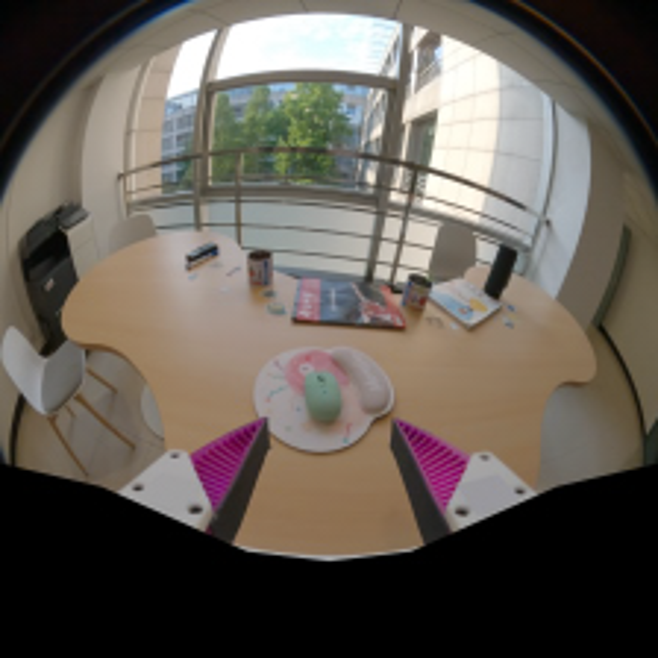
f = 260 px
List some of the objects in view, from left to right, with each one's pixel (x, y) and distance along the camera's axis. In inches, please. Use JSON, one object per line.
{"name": "white chair", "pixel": [139, 227], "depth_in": 46.5}
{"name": "mug", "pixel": [259, 262], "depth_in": 26.0}
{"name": "magazine", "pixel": [318, 301], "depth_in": 26.4}
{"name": "green computer mouse", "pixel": [321, 389], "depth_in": 16.6}
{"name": "mug", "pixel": [415, 292], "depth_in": 25.7}
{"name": "white chair", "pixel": [453, 251], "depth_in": 58.1}
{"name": "magazine", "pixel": [456, 298], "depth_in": 30.3}
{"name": "black cylindrical speaker", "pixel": [503, 262], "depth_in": 29.6}

